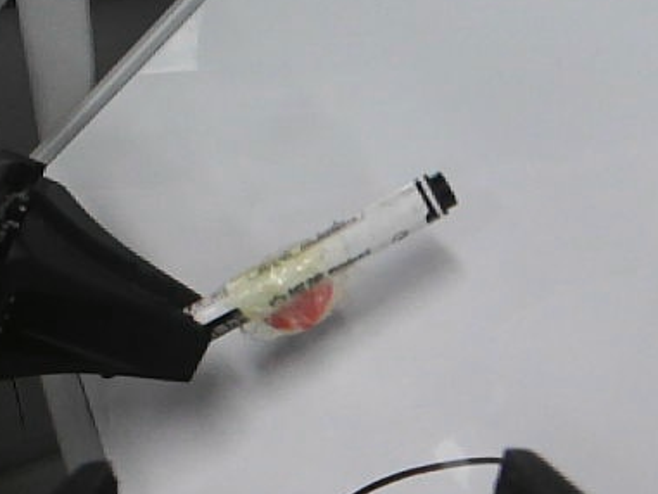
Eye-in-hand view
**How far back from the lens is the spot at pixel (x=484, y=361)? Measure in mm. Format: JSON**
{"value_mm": 285}

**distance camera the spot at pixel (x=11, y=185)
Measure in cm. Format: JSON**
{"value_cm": 27.0}

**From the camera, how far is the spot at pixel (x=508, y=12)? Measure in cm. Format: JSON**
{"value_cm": 34.8}

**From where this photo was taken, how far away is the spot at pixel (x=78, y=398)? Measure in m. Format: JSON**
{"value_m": 0.392}

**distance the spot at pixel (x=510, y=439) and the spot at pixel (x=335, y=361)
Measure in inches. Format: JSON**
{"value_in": 3.1}

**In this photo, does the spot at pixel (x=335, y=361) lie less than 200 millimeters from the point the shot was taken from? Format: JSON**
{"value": false}

